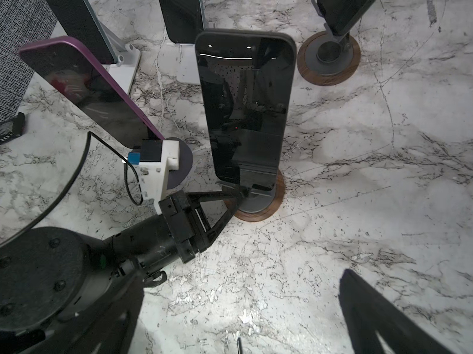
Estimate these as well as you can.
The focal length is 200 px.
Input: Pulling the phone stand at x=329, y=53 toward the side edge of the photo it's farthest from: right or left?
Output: Left.
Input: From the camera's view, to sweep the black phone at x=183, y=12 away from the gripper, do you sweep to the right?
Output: No.
